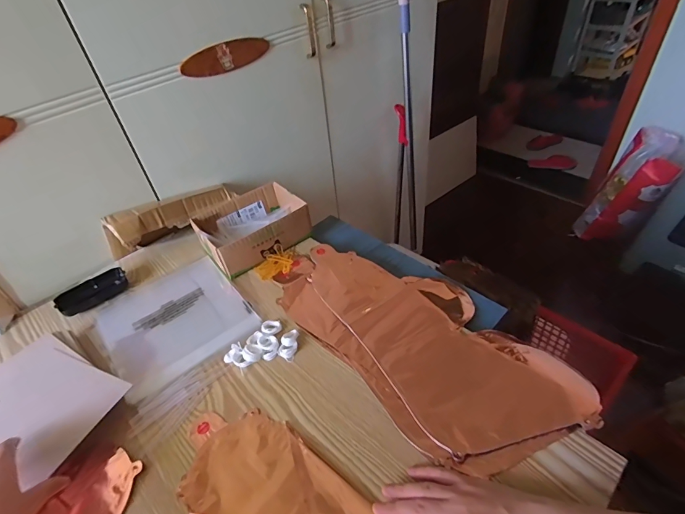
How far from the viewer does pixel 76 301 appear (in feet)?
2.05

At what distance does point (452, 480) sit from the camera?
0.39 meters

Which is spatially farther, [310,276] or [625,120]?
[625,120]

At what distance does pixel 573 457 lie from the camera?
41.7 cm

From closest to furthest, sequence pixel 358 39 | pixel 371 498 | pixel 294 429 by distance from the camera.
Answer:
pixel 371 498 → pixel 294 429 → pixel 358 39

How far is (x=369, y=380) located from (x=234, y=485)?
7.76 inches

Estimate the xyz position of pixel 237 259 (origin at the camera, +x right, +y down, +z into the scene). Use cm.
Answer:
(-18.0, 0.5, 65.6)

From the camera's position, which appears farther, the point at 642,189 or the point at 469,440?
the point at 642,189

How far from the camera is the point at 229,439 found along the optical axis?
1.497 ft

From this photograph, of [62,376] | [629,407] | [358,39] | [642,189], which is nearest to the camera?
[62,376]

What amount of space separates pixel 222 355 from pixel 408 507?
31.5 cm

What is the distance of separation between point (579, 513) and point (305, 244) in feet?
1.75

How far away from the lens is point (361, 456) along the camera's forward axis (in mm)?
435

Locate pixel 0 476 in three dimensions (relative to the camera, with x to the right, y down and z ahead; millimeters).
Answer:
(-326, 209, 363)

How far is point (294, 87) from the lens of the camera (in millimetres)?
911

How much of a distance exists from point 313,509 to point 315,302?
28.1 centimetres

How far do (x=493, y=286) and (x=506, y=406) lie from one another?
0.50 metres

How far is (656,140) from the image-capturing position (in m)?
1.71

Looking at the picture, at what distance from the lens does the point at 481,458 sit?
421mm

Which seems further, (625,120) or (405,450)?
(625,120)

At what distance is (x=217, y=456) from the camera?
0.44 meters

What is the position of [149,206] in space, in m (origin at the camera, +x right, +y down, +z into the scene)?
(-0.374, -0.097, 0.736)

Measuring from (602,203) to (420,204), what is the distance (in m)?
0.95
